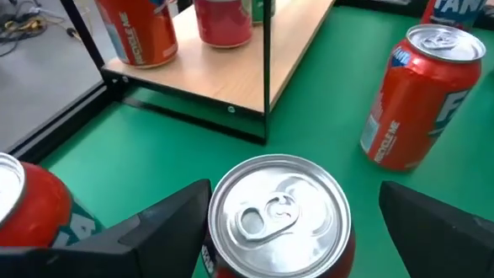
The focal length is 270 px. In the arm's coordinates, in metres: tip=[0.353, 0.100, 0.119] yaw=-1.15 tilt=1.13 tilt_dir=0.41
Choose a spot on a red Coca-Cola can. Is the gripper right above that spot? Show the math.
Red Coca-Cola can: pixel (278, 221)
Going straight down, the gripper lands at: (296, 191)
Offset right in the picture ≈ -0.007 m
Offset up in the picture ≈ -0.014 m
Picture right, in the arm's axes = (cos(yaw), sin(yaw)) = (cos(-1.15), sin(-1.15)) = (0.408, -0.913)
Picture up, in the arm's axes = (-sin(yaw), cos(yaw)) = (0.913, 0.408)
Move = offset right · picture right + offset up · picture up = -0.007 · (0.408, -0.913) + (-0.014) · (0.913, 0.408) = (-0.016, 0.001) m
New position = tip + move = (0.353, 0.100) + (-0.016, 0.001) = (0.337, 0.101) m
Distance to move = √((-0.016)² + 0.001²) = 0.016 m
Lined up (within 0.02 m)? 0.016 < 0.02, so yes
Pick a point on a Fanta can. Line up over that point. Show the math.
Fanta can: pixel (421, 96)
Going straight down, the gripper lands at: (296, 191)
Offset right in the picture ≈ 0.101 m
Offset up in the picture ≈ 0.103 m
Picture right, in the arm's axes = (cos(yaw), sin(yaw)) = (cos(-1.15), sin(-1.15)) = (0.408, -0.913)
Picture up, in the arm's axes = (-sin(yaw), cos(yaw)) = (0.913, 0.408)
Move = offset right · picture right + offset up · picture up = 0.101 · (0.408, -0.913) + 0.103 · (0.913, 0.408) = (0.135, -0.050) m
New position = tip + move = (0.353, 0.100) + (0.135, -0.050) = (0.488, 0.050) m
Distance to move = √(0.135² + (-0.050)²) = 0.144 m
Lined up before the move (within 0.02 m)? 0.144 ≥ 0.02, so no
